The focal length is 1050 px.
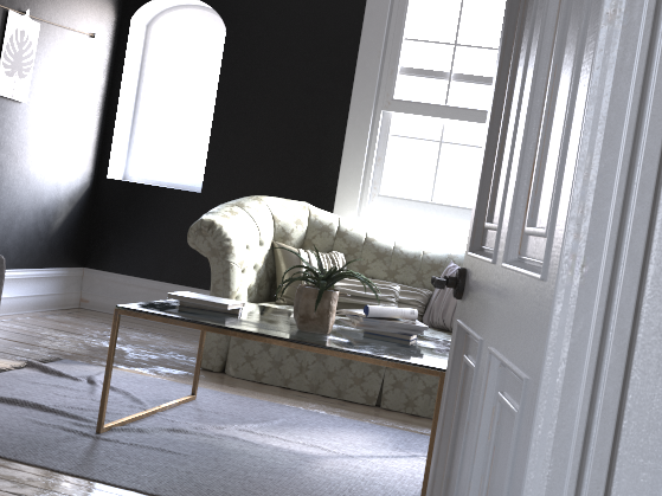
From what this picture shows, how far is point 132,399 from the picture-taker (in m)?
5.30

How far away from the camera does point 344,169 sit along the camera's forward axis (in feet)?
25.8

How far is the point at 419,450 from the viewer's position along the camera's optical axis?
5.21 metres

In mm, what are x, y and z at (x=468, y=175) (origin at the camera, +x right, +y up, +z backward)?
(1013, 534, -7752)

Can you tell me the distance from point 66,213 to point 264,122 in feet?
5.58

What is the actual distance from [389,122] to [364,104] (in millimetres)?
231

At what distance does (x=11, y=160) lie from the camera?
7.30m

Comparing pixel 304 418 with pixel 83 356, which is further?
pixel 83 356

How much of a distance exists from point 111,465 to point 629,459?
11.4 ft

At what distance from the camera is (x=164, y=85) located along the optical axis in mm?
8762

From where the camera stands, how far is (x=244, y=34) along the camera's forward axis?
823 cm

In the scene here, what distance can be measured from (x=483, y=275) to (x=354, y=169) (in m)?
5.63

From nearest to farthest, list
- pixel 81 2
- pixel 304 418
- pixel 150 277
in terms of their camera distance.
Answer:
pixel 304 418
pixel 81 2
pixel 150 277

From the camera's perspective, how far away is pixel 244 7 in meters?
8.23

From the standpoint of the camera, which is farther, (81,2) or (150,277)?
(150,277)

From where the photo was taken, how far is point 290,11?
8132 millimetres

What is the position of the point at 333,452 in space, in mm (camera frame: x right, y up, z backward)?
(10, -945, -4858)

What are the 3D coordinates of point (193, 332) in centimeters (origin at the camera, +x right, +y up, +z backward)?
(-107, -65, -818)

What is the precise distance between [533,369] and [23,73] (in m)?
6.26

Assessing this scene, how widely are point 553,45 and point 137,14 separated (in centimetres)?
700

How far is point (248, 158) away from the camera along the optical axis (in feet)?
27.0

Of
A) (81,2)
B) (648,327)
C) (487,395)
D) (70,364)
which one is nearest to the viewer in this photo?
(648,327)
